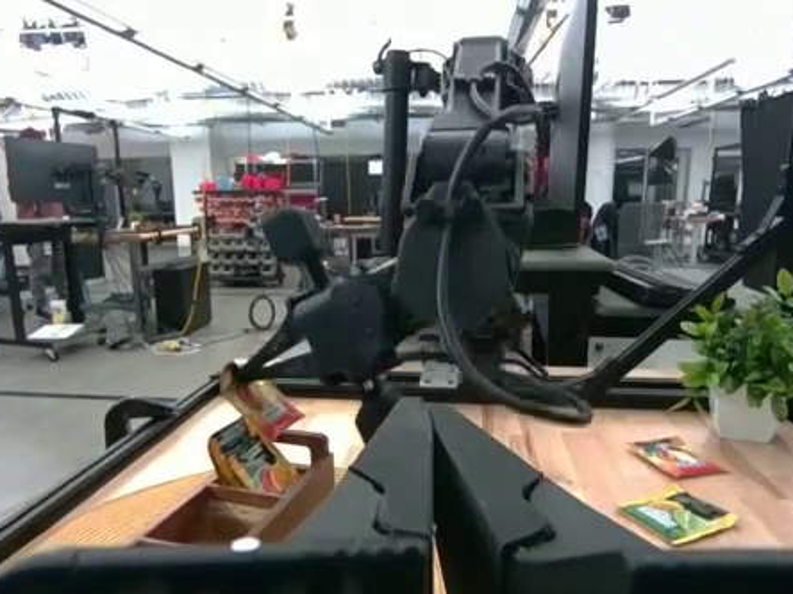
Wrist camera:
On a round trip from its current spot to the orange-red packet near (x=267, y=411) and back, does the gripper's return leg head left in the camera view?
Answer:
No
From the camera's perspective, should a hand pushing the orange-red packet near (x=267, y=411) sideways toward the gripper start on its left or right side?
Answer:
Left
